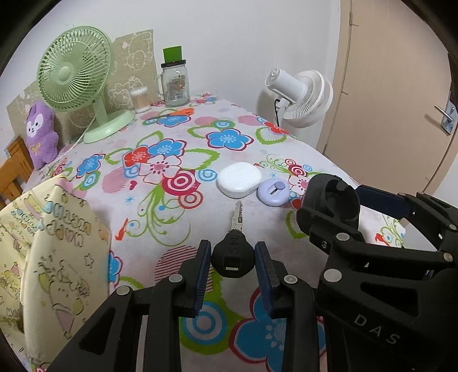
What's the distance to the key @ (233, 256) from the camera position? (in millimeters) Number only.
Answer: 117
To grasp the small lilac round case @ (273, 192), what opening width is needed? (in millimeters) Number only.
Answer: 41
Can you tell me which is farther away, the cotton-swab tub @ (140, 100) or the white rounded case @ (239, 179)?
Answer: cotton-swab tub
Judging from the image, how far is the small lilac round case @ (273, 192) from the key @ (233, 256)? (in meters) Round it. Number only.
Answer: 0.11
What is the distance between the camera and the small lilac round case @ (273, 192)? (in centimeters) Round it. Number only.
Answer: 20
